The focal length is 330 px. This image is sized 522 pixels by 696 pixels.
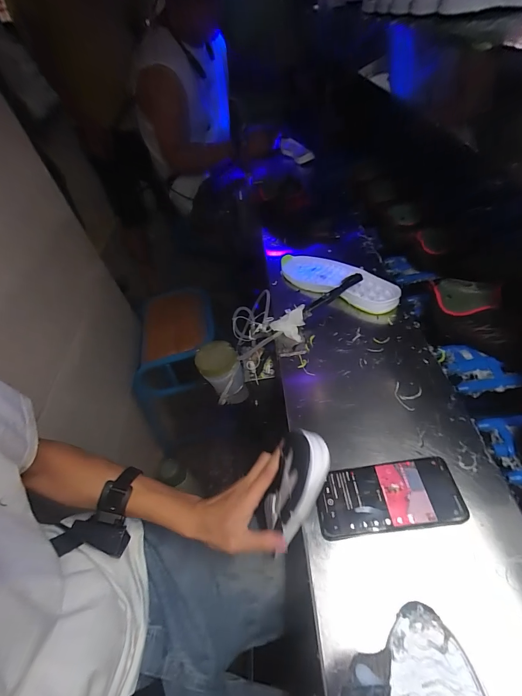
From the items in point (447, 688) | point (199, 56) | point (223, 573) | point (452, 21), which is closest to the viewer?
point (447, 688)

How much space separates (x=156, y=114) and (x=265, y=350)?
1.069 m

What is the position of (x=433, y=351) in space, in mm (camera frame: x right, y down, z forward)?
(278, 6, 522)

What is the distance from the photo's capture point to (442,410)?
0.447m

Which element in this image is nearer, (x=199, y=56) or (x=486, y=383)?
(x=486, y=383)

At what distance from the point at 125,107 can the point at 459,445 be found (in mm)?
1452

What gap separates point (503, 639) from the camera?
295 millimetres

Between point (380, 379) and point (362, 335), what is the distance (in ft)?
0.311

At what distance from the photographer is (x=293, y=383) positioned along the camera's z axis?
51.2cm

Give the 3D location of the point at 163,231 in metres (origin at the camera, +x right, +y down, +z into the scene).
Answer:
(-0.540, -0.648, 1.804)

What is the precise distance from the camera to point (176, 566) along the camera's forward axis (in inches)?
17.87

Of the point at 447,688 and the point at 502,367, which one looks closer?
the point at 447,688

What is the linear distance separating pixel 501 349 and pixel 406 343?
0.145 meters

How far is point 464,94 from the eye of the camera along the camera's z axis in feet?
3.291

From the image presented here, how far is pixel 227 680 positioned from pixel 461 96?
4.985 feet

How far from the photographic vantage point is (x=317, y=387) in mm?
501

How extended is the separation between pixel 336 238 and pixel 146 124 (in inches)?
36.08

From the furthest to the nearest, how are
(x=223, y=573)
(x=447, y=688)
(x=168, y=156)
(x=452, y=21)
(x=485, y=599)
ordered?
(x=168, y=156) → (x=452, y=21) → (x=223, y=573) → (x=485, y=599) → (x=447, y=688)

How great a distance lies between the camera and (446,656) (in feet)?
0.944

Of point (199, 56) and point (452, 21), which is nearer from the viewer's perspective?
point (452, 21)

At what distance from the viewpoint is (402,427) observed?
1.443 feet

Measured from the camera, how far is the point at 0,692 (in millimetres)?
240

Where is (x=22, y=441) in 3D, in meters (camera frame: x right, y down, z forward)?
(-0.276, 0.108, 0.376)
